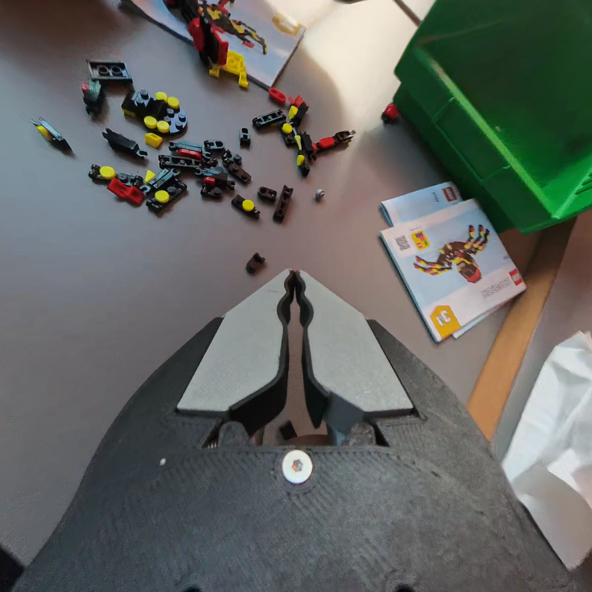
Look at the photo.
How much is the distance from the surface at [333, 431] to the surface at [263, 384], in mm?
109
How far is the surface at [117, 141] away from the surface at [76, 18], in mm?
116
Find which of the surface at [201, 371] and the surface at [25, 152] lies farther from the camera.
surface at [25, 152]
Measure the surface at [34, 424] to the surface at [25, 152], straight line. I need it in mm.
156
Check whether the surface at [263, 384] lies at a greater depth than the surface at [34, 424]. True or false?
false
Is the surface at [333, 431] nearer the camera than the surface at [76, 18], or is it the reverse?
surface at [333, 431]
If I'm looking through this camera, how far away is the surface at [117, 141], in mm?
160
